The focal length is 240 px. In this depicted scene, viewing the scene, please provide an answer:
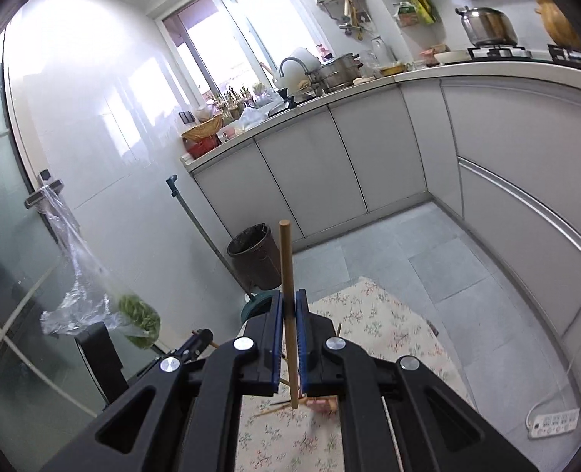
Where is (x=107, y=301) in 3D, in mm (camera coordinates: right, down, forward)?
(-345, 123, 336)

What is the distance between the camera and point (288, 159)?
1.18 m

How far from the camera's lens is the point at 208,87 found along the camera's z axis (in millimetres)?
1560

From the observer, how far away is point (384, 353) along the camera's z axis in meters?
0.48

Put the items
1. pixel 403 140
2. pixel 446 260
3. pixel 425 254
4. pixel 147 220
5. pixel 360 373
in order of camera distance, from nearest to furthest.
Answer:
pixel 360 373
pixel 147 220
pixel 446 260
pixel 425 254
pixel 403 140

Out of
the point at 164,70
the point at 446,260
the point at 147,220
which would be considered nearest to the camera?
the point at 147,220

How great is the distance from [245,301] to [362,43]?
190.7cm

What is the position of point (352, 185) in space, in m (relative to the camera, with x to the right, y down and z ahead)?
(0.337, -0.278, 1.248)

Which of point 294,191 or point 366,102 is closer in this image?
point 366,102

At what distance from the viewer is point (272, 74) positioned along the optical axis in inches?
58.35

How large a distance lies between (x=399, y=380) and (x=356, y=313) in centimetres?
59.1

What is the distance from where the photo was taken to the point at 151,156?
0.92 metres

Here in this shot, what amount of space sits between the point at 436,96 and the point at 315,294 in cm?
105.6

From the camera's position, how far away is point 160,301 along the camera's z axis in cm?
72.1

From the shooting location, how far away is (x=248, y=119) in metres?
1.10

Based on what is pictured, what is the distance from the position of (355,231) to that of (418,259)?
18.64 inches

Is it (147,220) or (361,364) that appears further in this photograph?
(147,220)

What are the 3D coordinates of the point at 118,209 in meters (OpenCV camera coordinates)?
(-0.597, -0.096, 0.662)

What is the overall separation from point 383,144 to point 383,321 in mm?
941

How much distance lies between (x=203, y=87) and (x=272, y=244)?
4.659 ft

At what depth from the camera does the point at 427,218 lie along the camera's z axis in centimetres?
118.3

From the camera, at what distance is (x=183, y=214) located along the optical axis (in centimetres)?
104.4

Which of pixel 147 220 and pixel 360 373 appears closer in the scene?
pixel 360 373
